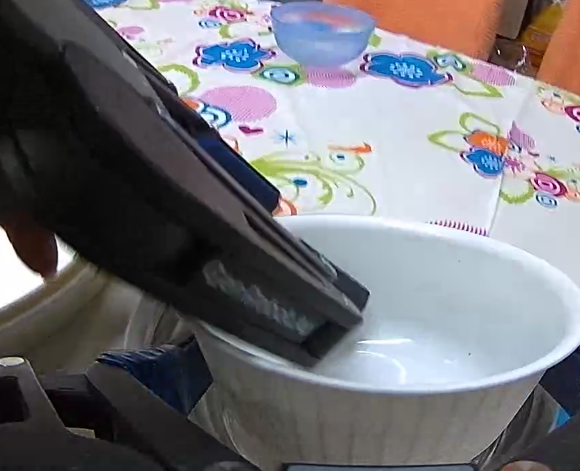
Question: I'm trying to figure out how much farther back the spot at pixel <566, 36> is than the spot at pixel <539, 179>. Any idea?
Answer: Roughly 44 cm

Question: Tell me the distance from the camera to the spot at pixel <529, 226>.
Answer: Roughly 29 cm

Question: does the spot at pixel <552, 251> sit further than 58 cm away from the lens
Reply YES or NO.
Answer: NO

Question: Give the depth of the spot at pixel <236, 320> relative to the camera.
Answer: Roughly 9 cm

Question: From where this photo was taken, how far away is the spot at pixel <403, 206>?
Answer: Roughly 30 cm

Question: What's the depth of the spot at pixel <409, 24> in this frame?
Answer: Roughly 89 cm

